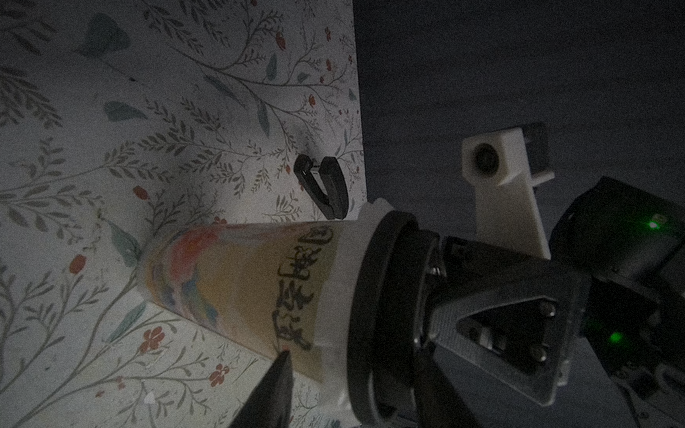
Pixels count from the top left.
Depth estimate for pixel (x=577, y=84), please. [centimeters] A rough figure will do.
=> 39 cm.
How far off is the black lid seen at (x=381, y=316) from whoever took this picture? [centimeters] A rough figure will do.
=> 9 cm.
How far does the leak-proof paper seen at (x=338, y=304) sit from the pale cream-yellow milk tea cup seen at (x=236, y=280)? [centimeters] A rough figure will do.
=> 6 cm.
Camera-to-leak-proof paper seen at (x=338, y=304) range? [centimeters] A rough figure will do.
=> 9 cm.
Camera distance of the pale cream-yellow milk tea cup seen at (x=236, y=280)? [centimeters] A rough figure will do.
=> 12 cm.
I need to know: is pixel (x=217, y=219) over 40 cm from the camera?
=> No.
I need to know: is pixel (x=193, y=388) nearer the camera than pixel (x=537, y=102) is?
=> Yes.
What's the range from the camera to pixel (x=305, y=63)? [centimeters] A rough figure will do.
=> 33 cm.
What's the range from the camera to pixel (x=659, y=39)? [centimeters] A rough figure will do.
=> 34 cm.
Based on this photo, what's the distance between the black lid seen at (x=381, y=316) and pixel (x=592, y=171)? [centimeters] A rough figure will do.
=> 51 cm.
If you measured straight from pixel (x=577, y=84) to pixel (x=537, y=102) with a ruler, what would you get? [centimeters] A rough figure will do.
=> 5 cm.
